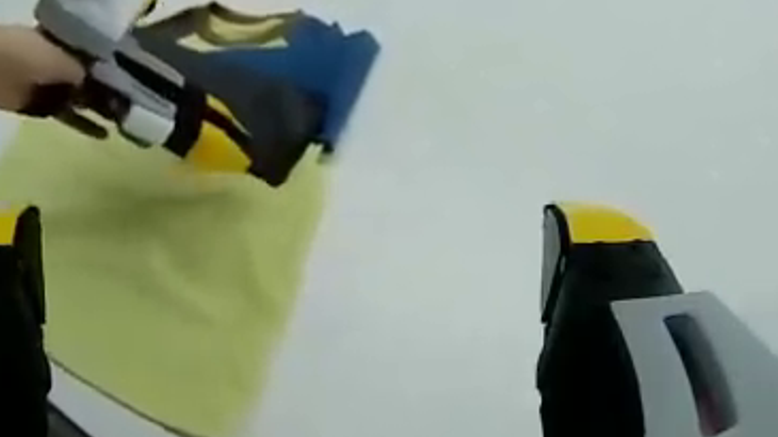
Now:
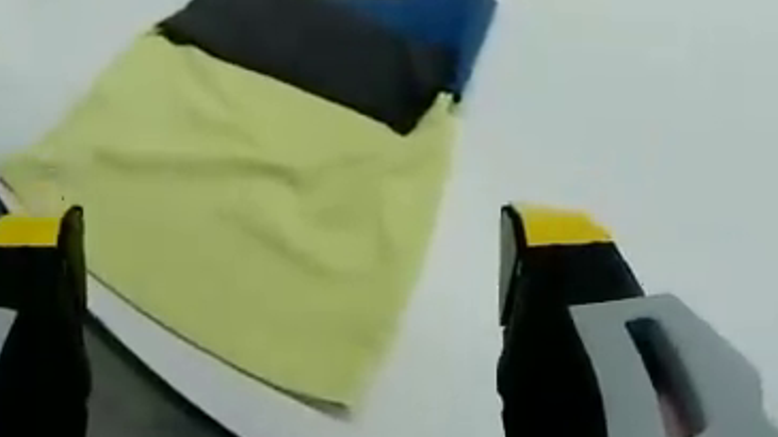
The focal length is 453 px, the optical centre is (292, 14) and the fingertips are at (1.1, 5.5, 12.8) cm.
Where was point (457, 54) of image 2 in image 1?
[329, 103]
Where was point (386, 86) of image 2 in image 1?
[263, 139]
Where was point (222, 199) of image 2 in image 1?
[117, 253]
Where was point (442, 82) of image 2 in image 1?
[312, 132]
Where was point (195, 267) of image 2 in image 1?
[92, 315]
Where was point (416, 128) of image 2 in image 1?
[287, 180]
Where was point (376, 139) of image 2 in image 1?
[252, 191]
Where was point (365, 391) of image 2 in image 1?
[243, 430]
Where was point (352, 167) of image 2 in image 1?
[229, 219]
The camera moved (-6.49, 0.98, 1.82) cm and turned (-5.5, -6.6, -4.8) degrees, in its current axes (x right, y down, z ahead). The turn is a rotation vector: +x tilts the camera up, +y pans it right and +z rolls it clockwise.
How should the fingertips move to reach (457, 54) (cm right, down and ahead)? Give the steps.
In image 1: (329, 103)
Lens distortion: too large to triangulate
Estimated depth: about 36.1 cm
Right of the camera: about 13.8 cm
Down from the camera: about 3.3 cm
Offset = (right, down, depth) - fingertips = (13.8, 3.3, 36.1) - (1.1, 5.5, 12.8) = (12.7, -2.2, 23.3) cm
Would closing now pinch that exact spot? no
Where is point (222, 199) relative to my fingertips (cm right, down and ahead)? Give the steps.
In image 1: (117, 253)
Lens distortion: too large to triangulate
Estimated depth: about 30.8 cm
Right of the camera: about -5.0 cm
Down from the camera: about 13.5 cm
Offset = (right, down, depth) - fingertips = (-5.0, 13.5, 30.8) - (1.1, 5.5, 12.8) = (-6.1, 8.0, 18.0) cm
Would closing now pinch that exact spot? no
